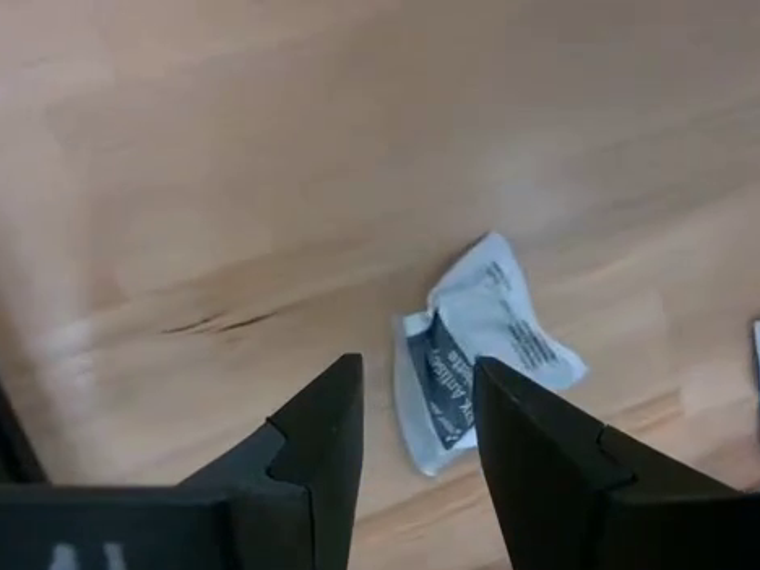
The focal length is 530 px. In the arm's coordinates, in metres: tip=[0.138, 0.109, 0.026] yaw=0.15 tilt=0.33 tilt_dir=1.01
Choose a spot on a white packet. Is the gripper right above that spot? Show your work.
White packet: pixel (478, 322)
Going straight down, the gripper lands at: (394, 360)
Gap right in the picture ~ 0.022 m
Gap up in the picture ~ 0.010 m
Picture right, in the arm's axes = (cos(yaw), sin(yaw)) = (cos(0.15), sin(0.15)) = (0.989, 0.149)
Picture up, in the arm's axes = (-sin(yaw), cos(yaw)) = (-0.149, 0.989)
Move = gap right * picture right + gap up * picture up = 0.022 * (0.989, 0.149) + 0.010 * (-0.149, 0.989) = (0.020, 0.013) m
Goal = tip + move = (0.138, 0.109) + (0.020, 0.013) = (0.158, 0.122) m
Length of the move = sqrt(0.020**2 + 0.013**2) = 0.024 m
Lined up (within 0.02 m)? 0.024 >= 0.02, so no
